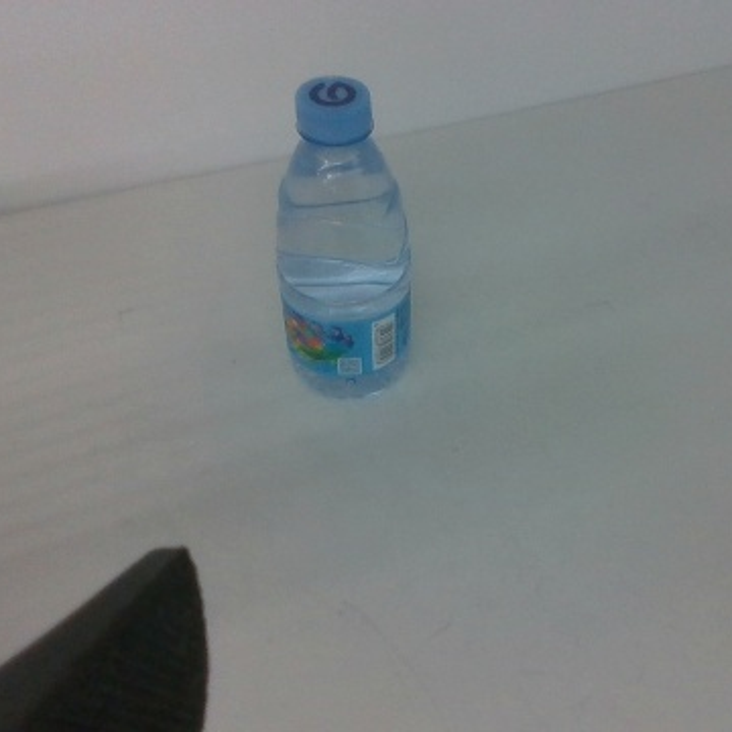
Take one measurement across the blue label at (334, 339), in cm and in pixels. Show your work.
Physical size ≈ 6.1 cm
Edges: (287, 342), (407, 336)
Size in the image = sqrt((407 - 287)^2 + (342 - 336)^2) = 120 px
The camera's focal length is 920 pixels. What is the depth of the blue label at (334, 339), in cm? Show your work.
Depth = focal length * physical size / size in the image = 920 * 6.1 / 120 = 46.8 cm
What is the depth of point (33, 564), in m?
0.417
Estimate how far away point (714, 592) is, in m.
0.416
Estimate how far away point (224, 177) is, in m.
0.634
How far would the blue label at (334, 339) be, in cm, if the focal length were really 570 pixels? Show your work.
Depth = focal length * physical size / size in the image = 570 * 6.1 / 120 = 29.0 cm
